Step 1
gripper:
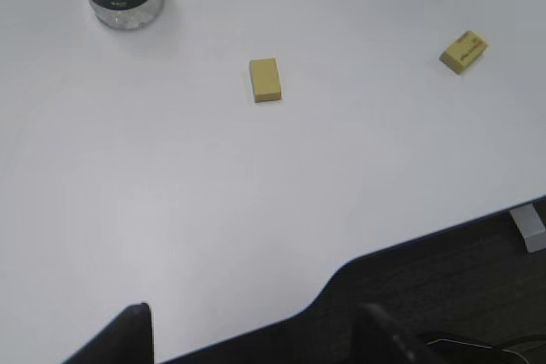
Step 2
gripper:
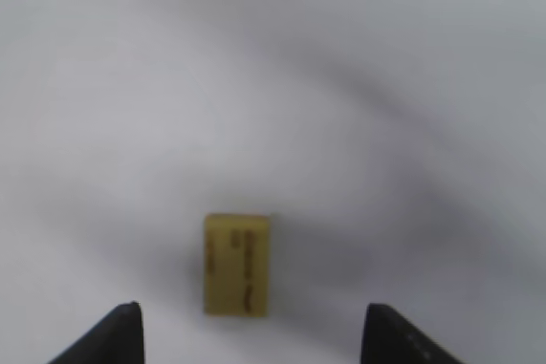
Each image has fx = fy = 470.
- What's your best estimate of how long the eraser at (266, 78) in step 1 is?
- Around 35 millimetres long.
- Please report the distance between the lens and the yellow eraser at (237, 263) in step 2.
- Maybe 149 millimetres.
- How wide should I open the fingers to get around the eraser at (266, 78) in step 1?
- Something like 22 millimetres.
